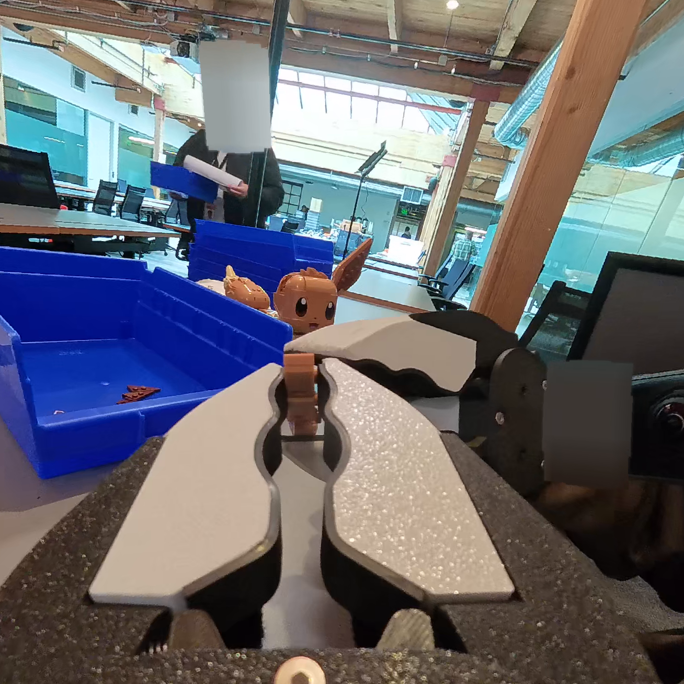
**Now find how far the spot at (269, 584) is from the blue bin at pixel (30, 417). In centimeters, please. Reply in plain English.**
Just about 22.2 cm.

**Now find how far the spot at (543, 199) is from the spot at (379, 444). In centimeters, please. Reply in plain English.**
Just about 180.4 cm.

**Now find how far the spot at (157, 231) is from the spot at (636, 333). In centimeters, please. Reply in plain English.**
Just about 284.9 cm.

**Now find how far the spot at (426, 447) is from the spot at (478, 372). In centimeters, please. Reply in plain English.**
Just about 12.3 cm.

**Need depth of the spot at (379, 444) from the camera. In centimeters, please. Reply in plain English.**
About 9.1 cm.

